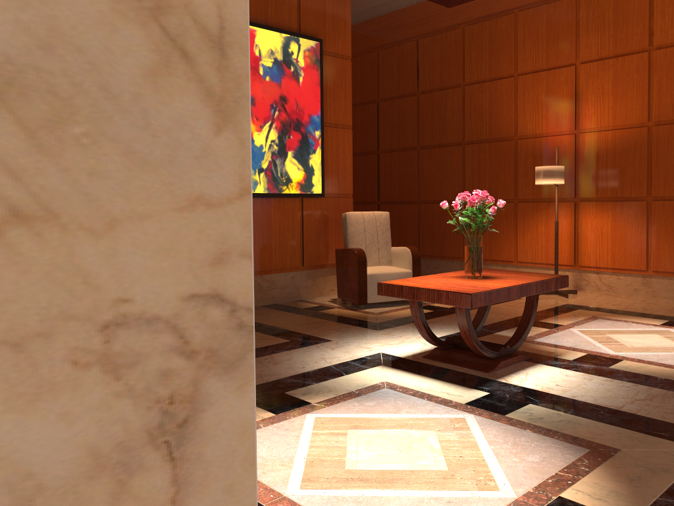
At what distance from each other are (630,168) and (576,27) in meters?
1.79

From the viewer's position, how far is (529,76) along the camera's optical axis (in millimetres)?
7276

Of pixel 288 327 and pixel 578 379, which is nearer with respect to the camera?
pixel 578 379

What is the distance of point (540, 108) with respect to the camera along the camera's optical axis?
7.19 meters

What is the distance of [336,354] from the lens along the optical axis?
407 cm

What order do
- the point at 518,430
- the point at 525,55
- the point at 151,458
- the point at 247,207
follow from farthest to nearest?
the point at 525,55, the point at 518,430, the point at 247,207, the point at 151,458

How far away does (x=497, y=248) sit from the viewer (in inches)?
303

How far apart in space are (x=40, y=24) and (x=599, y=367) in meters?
3.99

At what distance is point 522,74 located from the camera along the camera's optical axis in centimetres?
736

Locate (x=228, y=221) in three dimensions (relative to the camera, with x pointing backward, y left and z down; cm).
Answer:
(-28, 5, 0)

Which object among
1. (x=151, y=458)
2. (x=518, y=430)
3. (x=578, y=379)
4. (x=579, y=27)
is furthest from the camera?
(x=579, y=27)

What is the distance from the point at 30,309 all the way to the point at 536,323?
519 cm

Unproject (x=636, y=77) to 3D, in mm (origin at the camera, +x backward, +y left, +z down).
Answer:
(-6355, -3260, -1657)

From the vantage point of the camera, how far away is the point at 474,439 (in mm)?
2572

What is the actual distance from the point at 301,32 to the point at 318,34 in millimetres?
255

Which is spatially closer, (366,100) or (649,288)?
(649,288)

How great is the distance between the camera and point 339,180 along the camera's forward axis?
22.1ft

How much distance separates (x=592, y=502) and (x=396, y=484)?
0.68 m

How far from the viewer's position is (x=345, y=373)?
359cm

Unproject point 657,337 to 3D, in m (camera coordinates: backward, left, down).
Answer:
(-4.45, -2.44, 0.82)

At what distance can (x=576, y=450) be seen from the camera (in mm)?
2436

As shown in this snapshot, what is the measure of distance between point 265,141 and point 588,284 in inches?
162

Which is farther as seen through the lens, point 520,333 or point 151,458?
point 520,333
